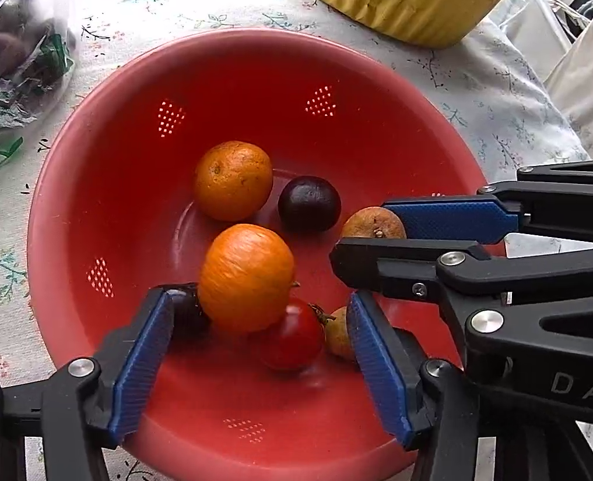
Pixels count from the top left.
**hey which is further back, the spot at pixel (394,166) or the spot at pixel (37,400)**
The spot at pixel (394,166)

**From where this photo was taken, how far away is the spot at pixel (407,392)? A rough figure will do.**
Around 73 millimeters

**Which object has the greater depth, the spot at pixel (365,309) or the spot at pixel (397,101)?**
The spot at pixel (397,101)

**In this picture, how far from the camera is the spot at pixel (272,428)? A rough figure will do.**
Around 126 millimeters

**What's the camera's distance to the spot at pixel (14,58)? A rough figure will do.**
Around 130 millimeters

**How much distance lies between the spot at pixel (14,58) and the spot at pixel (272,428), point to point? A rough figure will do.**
Around 221 millimeters

